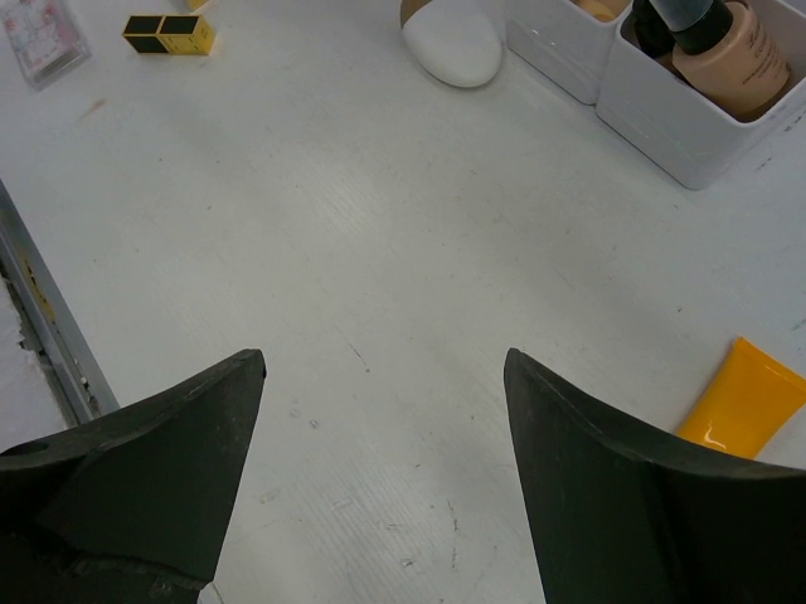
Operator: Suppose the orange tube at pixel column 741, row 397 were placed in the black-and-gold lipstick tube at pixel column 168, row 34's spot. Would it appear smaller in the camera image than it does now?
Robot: Yes
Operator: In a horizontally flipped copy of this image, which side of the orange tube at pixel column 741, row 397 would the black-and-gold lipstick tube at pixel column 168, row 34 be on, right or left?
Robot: Right
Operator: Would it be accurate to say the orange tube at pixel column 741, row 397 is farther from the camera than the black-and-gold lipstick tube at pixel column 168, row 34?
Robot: No
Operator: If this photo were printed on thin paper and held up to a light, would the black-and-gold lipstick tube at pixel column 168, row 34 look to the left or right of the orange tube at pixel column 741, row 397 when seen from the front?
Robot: Left
